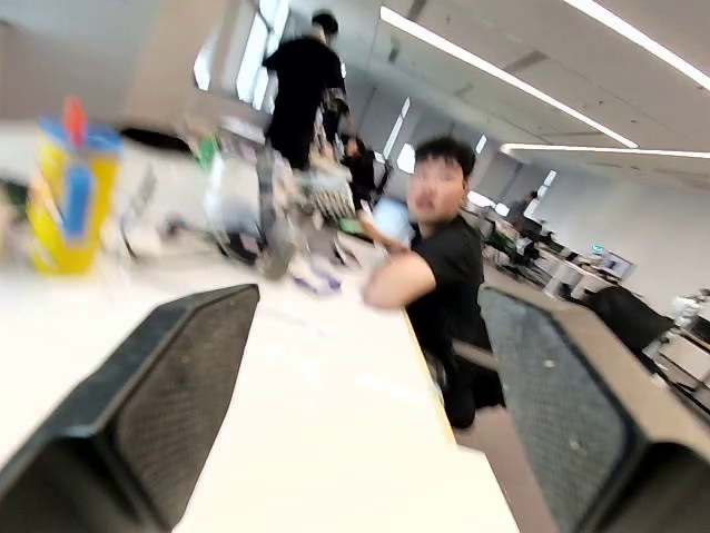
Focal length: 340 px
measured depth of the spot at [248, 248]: 70.2cm.
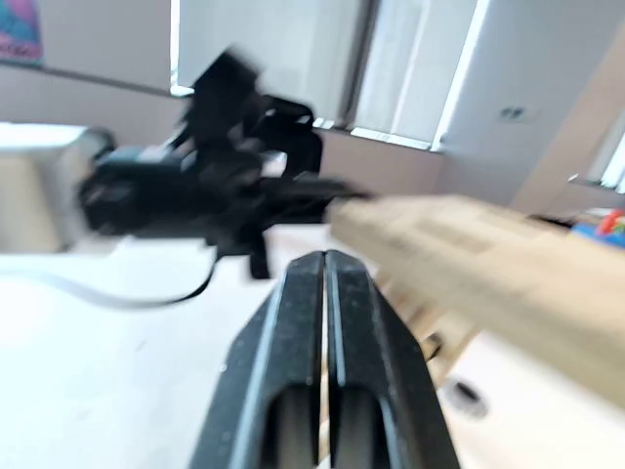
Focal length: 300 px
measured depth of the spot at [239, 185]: 17.1cm.
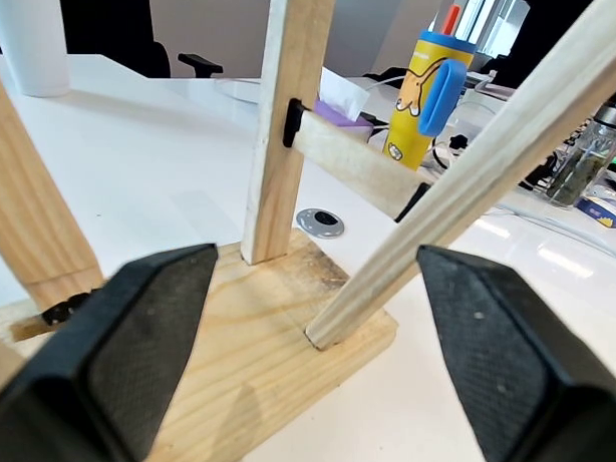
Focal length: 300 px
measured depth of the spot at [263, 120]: 18.1cm.
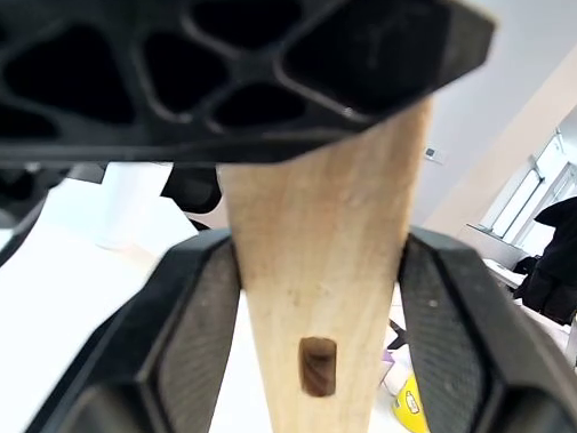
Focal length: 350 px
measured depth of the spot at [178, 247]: 8.0cm.
